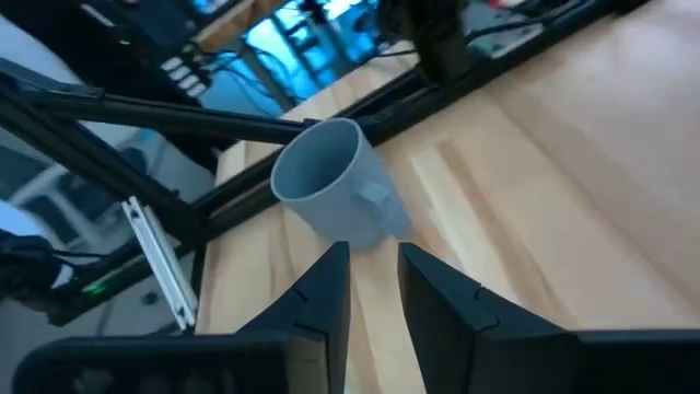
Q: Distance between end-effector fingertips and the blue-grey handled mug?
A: Approx. 14.9 cm.
